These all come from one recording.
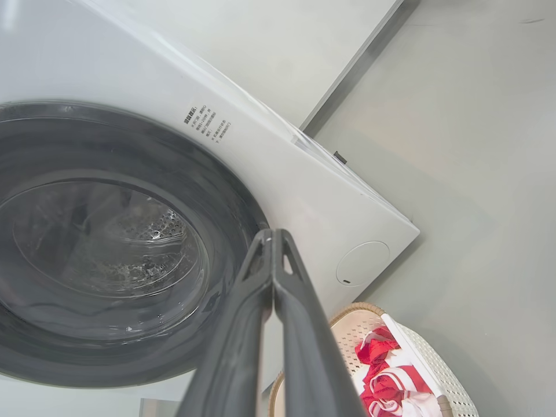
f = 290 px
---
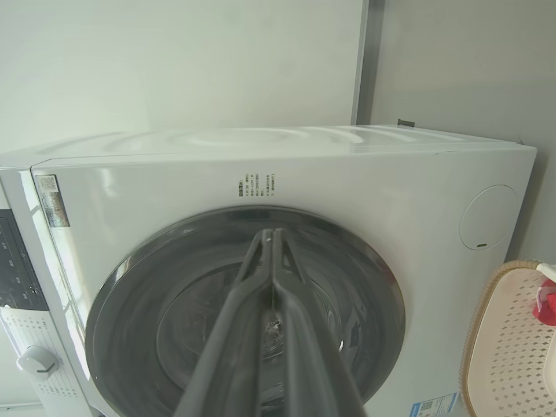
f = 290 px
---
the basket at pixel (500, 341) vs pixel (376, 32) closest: The basket at pixel (500, 341).
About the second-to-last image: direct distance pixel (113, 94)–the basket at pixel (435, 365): 0.504 m.
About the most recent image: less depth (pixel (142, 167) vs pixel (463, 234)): Pixel (142, 167).
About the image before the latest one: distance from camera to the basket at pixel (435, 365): 0.346 m.
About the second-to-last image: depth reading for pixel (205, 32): 0.887 m.
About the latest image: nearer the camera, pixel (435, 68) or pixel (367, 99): Pixel (435, 68).
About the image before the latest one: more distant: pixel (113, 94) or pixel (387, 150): Pixel (387, 150).
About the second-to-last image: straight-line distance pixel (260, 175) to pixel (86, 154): 0.208 m.
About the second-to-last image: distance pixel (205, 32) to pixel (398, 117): 0.619 m.
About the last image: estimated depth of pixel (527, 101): 0.471 m.
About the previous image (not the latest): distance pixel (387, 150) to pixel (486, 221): 0.359 m.
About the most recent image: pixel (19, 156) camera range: 0.453 m.
